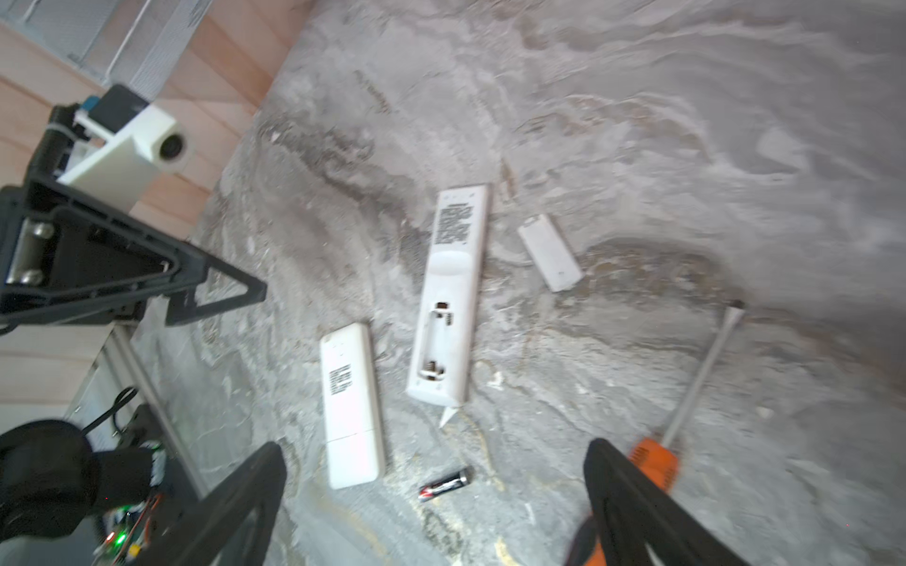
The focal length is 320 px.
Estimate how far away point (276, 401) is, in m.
0.348
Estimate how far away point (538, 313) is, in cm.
25.0
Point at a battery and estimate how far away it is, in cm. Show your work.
Location: (457, 480)
Edges: (418, 497), (469, 475)
Size in pixels = sqrt((469 - 418)^2 + (497 - 475)^2) = 56 px
Actual size ≈ 4.4 cm
Depth = focal length * actual size / size in pixels = 320 * 4.4 / 56 = 25.1 cm
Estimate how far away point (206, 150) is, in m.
0.592
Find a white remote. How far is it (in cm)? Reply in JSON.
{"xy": [347, 368], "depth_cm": 29.7}
